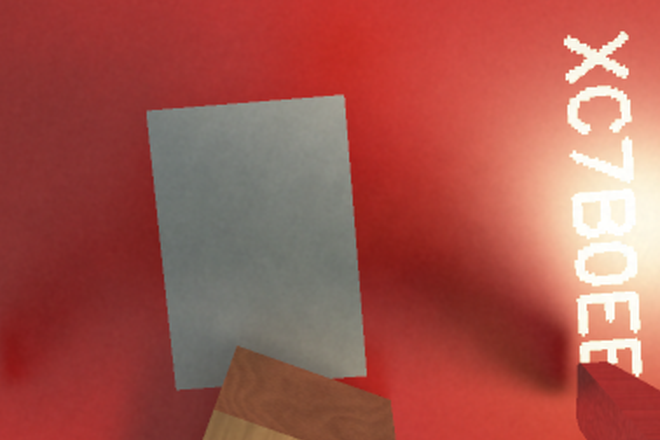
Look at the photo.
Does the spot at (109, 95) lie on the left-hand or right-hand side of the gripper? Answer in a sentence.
To line up with the spot at (109, 95), the gripper must shift left.

